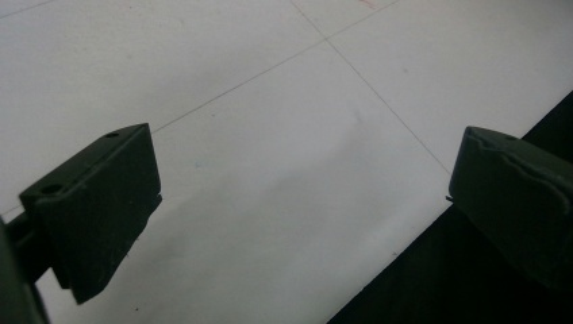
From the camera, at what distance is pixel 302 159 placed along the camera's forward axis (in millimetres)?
138

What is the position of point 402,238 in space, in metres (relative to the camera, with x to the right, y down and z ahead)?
(0.052, 0.034, 0.131)

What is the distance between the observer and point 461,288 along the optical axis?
12.6 centimetres

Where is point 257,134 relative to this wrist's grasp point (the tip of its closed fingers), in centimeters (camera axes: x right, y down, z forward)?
(-1.9, -0.9, 3.3)

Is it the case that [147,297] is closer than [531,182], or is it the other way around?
[531,182]

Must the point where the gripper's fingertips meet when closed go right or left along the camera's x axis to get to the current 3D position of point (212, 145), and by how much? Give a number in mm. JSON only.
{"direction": "left", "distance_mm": 39}

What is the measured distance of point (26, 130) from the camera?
5.00 inches

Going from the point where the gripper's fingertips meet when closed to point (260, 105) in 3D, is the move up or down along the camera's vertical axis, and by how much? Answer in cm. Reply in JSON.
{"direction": "up", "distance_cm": 2.3}

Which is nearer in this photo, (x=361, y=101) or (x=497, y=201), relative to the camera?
(x=497, y=201)

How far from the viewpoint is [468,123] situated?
15.9 cm

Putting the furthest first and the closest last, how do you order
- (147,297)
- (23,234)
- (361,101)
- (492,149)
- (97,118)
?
(361,101)
(97,118)
(147,297)
(492,149)
(23,234)

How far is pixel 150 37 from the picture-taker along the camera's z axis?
0.499 ft

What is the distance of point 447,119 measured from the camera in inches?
6.24

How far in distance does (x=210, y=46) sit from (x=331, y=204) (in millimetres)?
104

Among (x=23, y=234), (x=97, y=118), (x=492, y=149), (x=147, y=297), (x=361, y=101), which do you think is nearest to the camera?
(x=23, y=234)

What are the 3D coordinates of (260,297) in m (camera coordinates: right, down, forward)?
(-0.010, 0.053, 0.114)

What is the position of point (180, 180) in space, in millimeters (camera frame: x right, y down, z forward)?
(-46, 8, 127)

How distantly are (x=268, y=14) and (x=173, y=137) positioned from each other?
91 millimetres

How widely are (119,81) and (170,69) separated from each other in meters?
0.025

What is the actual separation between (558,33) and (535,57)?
3.3cm

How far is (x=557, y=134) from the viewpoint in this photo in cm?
16.5

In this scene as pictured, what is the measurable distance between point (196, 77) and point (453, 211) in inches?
5.55

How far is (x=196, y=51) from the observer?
15.3 cm

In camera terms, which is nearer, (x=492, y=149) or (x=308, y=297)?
(x=492, y=149)

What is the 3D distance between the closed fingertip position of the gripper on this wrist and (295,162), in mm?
30

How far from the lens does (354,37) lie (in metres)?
0.171

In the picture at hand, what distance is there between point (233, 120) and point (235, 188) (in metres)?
0.034
